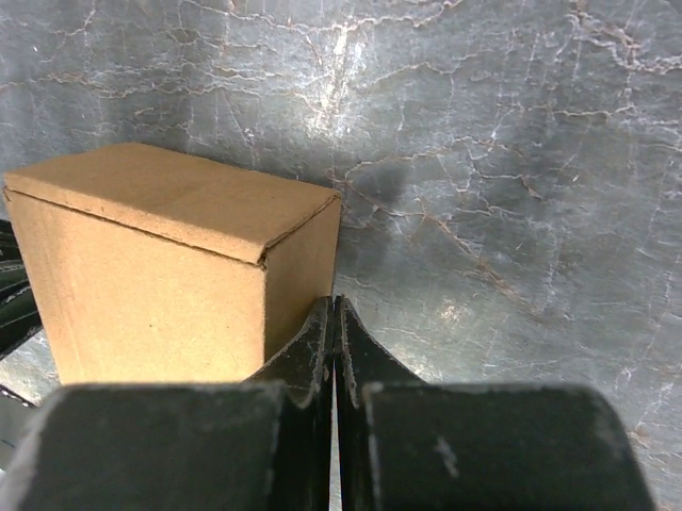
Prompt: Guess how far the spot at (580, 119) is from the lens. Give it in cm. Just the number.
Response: 11.1

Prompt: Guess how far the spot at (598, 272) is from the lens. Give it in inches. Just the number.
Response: 5.0

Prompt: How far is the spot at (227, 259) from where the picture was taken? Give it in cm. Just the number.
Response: 10.4

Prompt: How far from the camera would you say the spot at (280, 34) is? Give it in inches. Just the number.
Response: 5.1

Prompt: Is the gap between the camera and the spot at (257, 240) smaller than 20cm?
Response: yes

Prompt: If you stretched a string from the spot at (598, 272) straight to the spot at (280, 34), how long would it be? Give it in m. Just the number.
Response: 0.122

